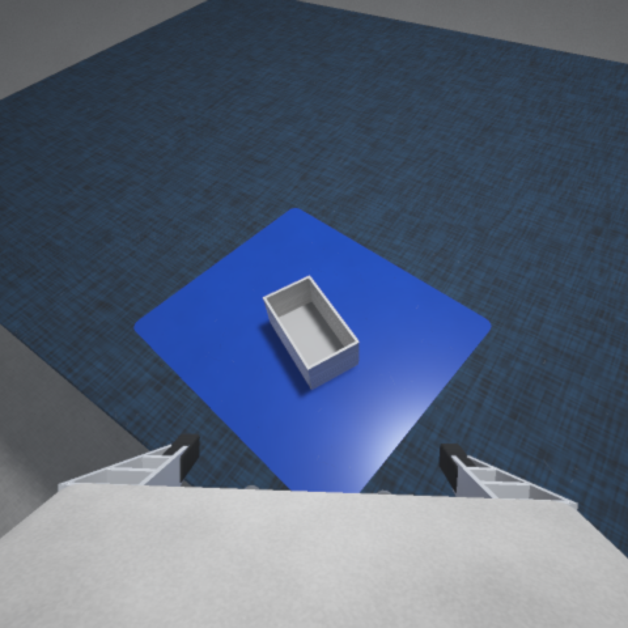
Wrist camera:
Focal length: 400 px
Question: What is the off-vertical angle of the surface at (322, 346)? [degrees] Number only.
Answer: 90

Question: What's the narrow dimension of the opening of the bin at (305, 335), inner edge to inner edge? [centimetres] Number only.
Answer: 5.4

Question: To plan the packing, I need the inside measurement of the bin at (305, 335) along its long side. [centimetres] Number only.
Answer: 9.9

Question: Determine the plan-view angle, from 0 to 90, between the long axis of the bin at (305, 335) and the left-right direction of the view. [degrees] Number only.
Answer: 61

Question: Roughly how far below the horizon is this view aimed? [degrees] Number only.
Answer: 54

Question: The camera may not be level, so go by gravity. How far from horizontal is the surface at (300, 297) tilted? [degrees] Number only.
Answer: 90

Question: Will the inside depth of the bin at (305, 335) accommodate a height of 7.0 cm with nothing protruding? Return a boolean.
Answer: False

